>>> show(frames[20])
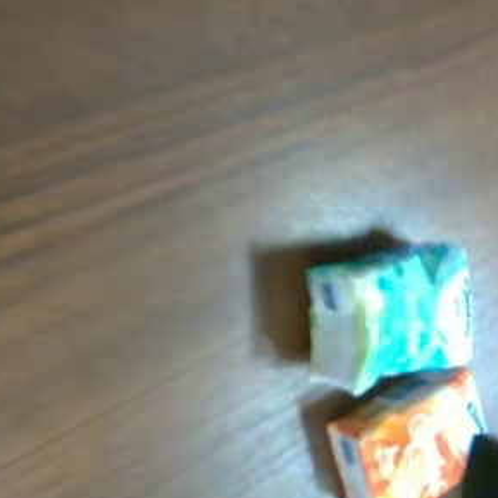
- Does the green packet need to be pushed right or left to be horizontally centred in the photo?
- Left
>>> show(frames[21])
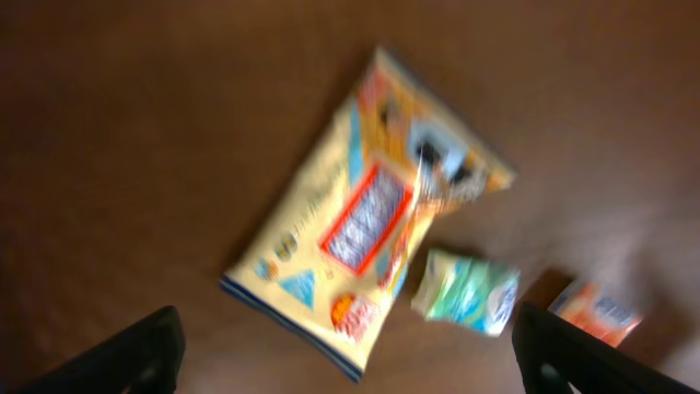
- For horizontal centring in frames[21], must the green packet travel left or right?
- Left
